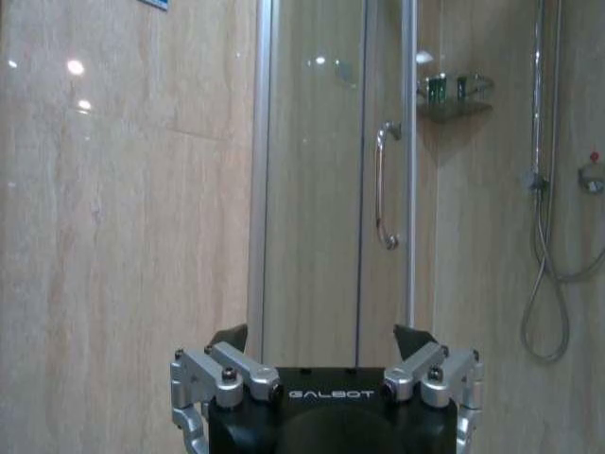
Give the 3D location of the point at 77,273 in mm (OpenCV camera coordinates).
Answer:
(-464, 66, 619)

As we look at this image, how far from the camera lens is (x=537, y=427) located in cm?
97.9

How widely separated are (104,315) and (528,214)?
4.102 feet

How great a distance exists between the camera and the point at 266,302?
0.800m

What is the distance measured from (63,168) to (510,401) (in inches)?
53.83

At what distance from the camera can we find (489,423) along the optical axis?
108.1 centimetres

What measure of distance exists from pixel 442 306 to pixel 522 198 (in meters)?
0.420

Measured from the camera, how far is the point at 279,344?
75.2 cm

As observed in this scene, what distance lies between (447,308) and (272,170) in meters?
0.866

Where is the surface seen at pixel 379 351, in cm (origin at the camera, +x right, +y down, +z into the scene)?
(12.1, 14.9, 50.3)

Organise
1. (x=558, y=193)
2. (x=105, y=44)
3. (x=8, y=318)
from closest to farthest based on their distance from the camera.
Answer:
(x=8, y=318) < (x=105, y=44) < (x=558, y=193)

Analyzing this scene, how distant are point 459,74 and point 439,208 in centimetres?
41.4

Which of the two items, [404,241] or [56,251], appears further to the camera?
[56,251]

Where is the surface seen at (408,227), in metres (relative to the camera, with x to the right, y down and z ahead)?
(0.163, -0.004, 0.485)

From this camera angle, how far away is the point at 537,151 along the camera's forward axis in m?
0.990

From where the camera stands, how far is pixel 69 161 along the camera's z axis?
2.002 feet

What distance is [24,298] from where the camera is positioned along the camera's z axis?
57.4cm

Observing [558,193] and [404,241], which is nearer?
[404,241]

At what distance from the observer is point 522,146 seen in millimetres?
1051

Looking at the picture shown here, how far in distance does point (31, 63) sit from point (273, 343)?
2.158ft

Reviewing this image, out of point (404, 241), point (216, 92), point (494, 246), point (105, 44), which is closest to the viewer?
point (404, 241)

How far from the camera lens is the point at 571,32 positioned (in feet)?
3.145

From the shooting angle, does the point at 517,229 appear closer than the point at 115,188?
No
